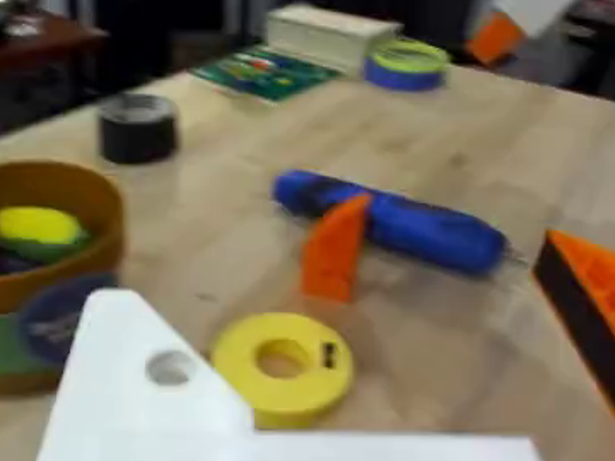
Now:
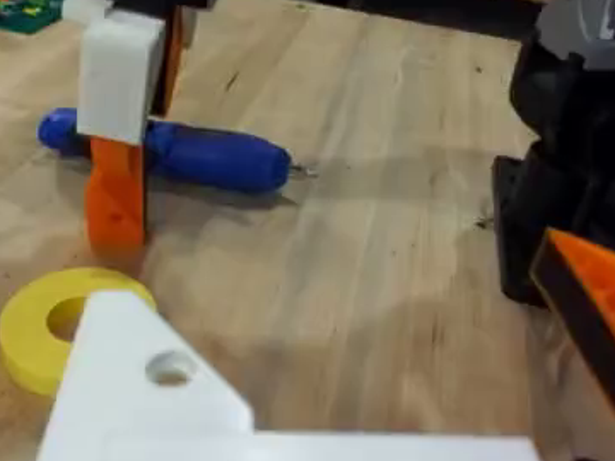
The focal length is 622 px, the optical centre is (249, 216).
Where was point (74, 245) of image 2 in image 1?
[287, 292]
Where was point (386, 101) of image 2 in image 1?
out of view
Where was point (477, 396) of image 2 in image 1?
out of view
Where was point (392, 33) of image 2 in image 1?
out of view
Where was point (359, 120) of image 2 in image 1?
[592, 213]
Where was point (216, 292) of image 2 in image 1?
[411, 360]
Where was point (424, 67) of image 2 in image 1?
out of view
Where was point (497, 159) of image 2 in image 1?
out of view
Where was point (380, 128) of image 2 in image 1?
out of view
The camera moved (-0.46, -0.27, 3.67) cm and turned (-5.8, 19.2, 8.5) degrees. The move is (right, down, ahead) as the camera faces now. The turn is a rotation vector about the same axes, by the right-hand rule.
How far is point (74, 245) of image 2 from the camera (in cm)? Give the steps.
Match in image 1: (287, 292)
Lens distortion: small
Without the rotation = (287, 292) rotated by (5.8, -19.2, -8.5) degrees = (82, 239)
Shift in x = 82 − 74 = 8 px, too small to triangulate
Depth ≈ 43.2 cm
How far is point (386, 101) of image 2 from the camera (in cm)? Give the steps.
Match in image 1: out of view, so can't triangulate
Depth ≈ 67.2 cm
